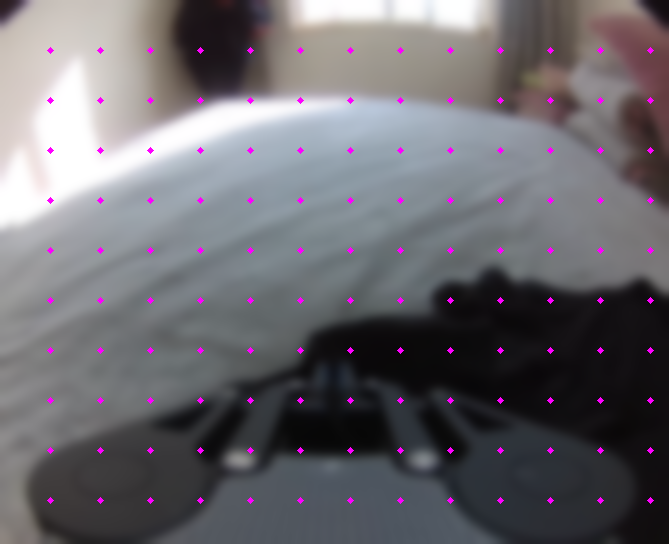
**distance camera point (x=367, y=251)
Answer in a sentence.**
The estimated depth of point (x=367, y=251) from the camera is 243 mm.

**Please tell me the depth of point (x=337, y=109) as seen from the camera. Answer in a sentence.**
The distance between the lens and point (x=337, y=109) is 835 mm.

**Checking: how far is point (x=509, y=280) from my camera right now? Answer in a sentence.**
In this image, the depth of point (x=509, y=280) is roughly 184 mm.

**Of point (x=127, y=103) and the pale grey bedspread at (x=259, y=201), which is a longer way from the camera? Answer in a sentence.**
Between point (x=127, y=103) and the pale grey bedspread at (x=259, y=201), the greater distance from the camera belongs to point (x=127, y=103).

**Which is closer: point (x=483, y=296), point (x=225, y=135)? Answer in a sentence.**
Of point (x=483, y=296) and point (x=225, y=135), the camera is closer to point (x=483, y=296).

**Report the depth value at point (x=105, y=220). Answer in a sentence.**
Looking through the camera, point (x=105, y=220) is about 345 mm away.

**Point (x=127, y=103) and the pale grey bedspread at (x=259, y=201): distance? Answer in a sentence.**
Between point (x=127, y=103) and the pale grey bedspread at (x=259, y=201), the distance is 1663 mm.

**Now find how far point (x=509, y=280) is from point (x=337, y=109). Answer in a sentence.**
The actual distance between point (x=337, y=109) and point (x=509, y=280) is close to 863 mm.

